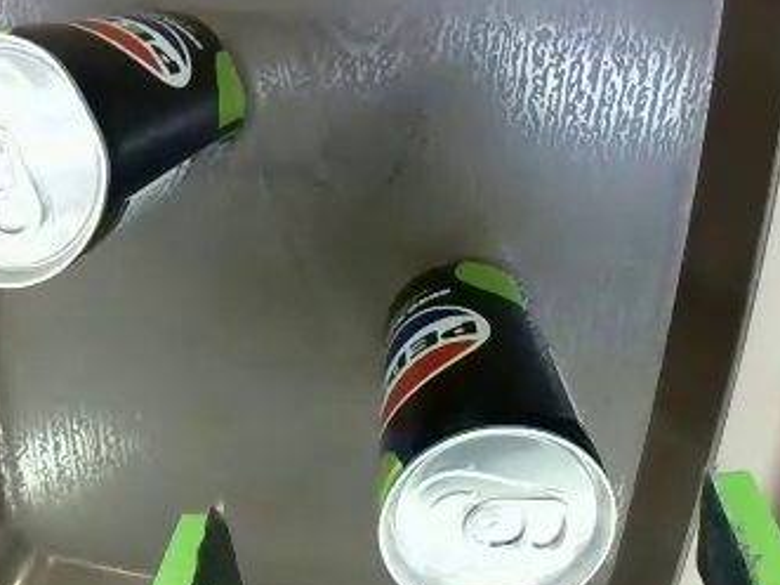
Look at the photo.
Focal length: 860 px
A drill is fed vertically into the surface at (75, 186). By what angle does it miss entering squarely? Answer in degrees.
1
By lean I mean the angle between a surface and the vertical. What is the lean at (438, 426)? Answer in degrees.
3
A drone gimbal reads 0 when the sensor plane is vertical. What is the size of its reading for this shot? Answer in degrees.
70
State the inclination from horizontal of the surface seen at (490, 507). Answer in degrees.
4
